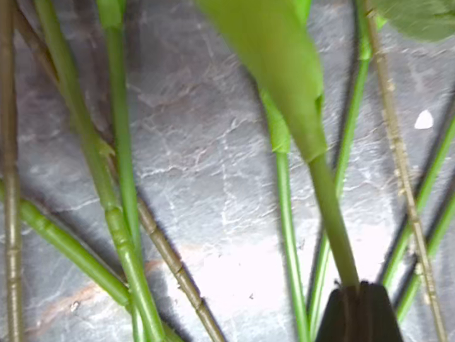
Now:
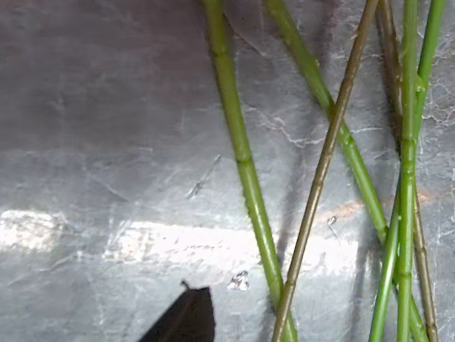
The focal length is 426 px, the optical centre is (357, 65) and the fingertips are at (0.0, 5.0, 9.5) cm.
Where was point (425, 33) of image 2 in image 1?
[108, 91]
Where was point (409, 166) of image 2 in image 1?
[121, 234]
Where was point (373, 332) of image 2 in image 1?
out of view
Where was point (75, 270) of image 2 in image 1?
out of view
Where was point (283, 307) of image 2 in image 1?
out of view
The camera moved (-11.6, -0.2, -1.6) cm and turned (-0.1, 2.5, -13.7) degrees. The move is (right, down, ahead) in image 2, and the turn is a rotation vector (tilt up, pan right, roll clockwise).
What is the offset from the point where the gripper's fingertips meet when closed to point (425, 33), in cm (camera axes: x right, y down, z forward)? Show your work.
Same point in image 1: (108, 91)
Lens distortion: small
Corrected for the turn = (108, 91) rotated by (0.1, -2.5, 13.7) degrees = (84, 27)
Parallax in x = 84 − 425 = -341 px
Pixels from centre = 84 − 357 = -273 px
Depth = (focal length × move right − pixels from centre × move ahead) / parallax = (426 × (-11.6) − (-273) × (-1.6)) / (-341) = (-4941.6 − 436.8) / (-341) = -5378.4 / (-341) = 15.8 cm
Right of the camera = (x − centre x) × depth / focal length = (425 − 357) × 15.8 / 426 = 2.5 cm
Down from the camera = (y − centre y) × depth / focal length = (33 − 65) × 15.8 / 426 = -1.2 cm
From the fingertips = (right, down, depth) − fingertips = (2.5, -1.2, 15.8) − (0.0, 5.0, 9.5) = (2.5, -6.2, 6.3) cm
Between the fingers? no
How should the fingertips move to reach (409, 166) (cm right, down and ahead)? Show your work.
Same point in image 1: (121, 234)
Lens distortion: small
Corrected for the turn = (121, 234) rotated by (0.1, -2.5, 13.7) degrees = (62, 173)
Parallax in x = 62 − 409 = -347 px
Pixels from centre = 62 − 357 = -295 px
Depth = (focal length × move right − pixels from centre × move ahead) / parallax = (426 × (-11.6) − (-295) × (-1.6)) / (-347) = (-4941.6 − 472) / (-347) = -5413.6 / (-347) = 15.6 cm
Right of the camera ≈ 1.9 cm
Down from the camera ≈ 3.5 cm
From the fingertips = (right, down, depth) − fingertips = (1.9, 3.5, 15.6) − (0.0, 5.0, 9.5) = (1.9, -1.5, 6.1) cm
Between the fingers? no
